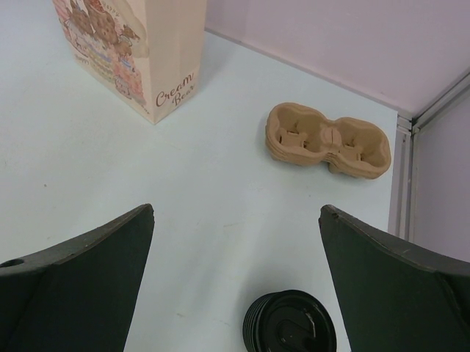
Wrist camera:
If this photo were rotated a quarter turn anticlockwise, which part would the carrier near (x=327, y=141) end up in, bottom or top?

Top.

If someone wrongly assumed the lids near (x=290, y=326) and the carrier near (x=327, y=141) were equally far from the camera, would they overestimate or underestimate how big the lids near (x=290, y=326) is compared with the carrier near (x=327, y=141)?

Overestimate.

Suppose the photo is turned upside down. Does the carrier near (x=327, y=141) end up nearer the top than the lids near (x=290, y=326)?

No.

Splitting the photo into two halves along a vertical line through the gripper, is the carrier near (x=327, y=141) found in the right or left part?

Right.

